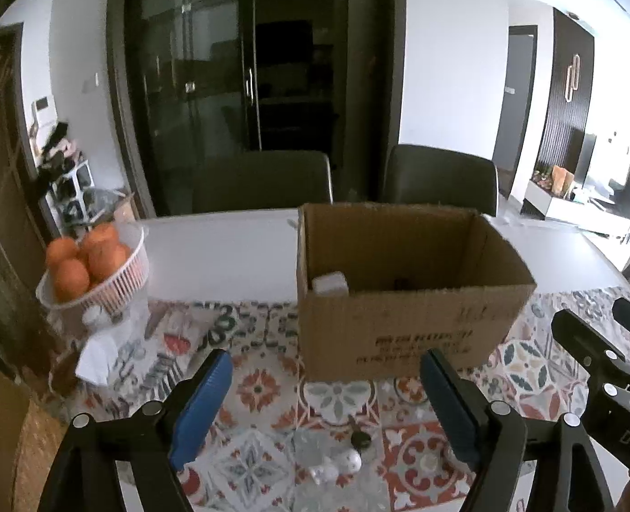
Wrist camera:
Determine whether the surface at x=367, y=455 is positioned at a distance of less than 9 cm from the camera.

no

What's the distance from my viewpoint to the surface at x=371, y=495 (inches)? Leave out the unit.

7.4

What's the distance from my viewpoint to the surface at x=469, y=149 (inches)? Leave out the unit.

50.9

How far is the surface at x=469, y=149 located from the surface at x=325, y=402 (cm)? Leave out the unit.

152.7

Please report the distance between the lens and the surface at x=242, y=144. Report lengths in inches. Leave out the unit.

55.9

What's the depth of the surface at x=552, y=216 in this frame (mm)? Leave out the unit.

1833

